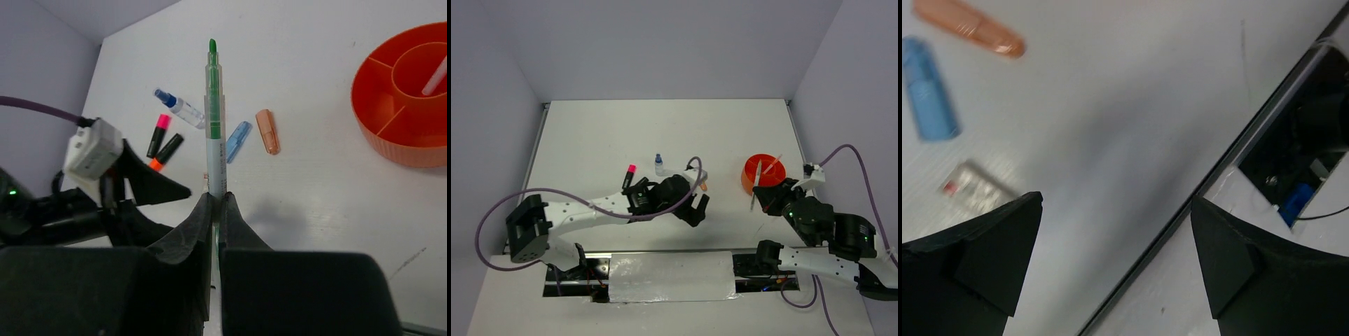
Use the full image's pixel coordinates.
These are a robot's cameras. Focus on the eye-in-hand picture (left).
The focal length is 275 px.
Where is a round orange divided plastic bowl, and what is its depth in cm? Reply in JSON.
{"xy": [380, 136], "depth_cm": 30.2}
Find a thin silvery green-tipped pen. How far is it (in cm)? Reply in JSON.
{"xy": [214, 119], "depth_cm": 13.0}
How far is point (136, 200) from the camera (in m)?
0.367
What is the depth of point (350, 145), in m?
0.401
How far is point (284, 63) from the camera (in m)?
0.509
